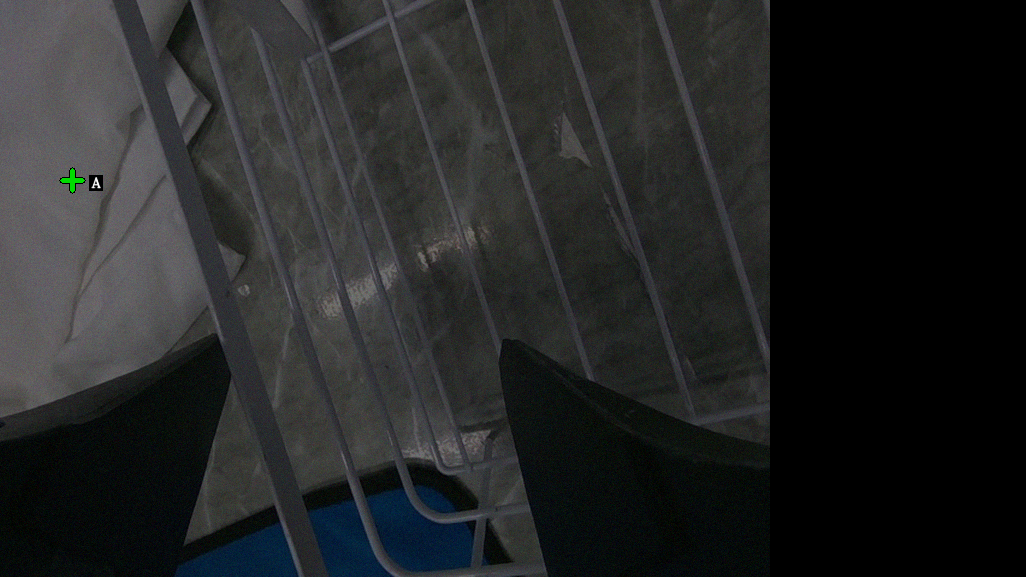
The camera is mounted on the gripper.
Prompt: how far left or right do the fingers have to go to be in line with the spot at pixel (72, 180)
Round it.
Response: Left 0.16 meters

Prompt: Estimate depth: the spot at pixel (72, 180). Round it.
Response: Roughly 0.25 meters

